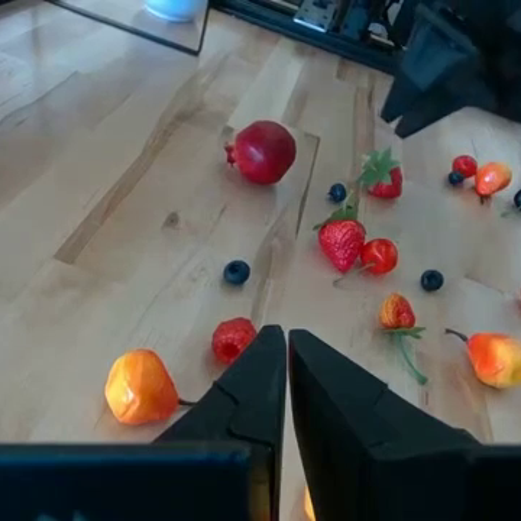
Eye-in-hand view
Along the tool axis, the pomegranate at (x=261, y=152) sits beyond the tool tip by 0.273 m.
